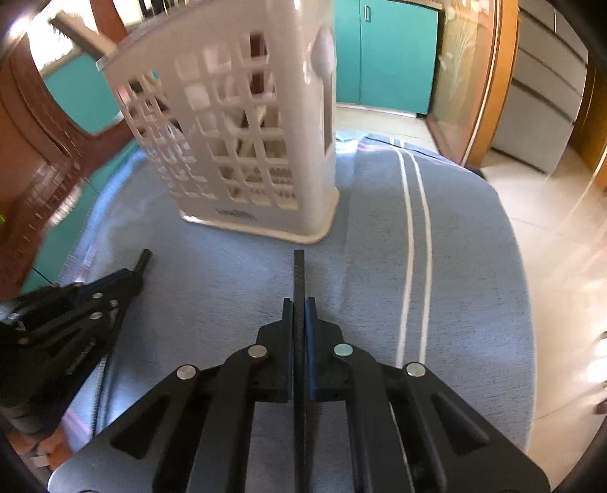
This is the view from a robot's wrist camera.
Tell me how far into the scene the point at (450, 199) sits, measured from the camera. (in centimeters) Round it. That's 15 cm.
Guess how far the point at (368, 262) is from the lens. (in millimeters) It's about 136 mm away.
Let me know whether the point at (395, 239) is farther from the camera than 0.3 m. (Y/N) N
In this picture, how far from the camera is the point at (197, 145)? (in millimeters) Approximately 109 mm.
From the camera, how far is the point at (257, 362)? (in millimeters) Approximately 72 mm.
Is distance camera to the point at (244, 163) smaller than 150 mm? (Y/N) Y
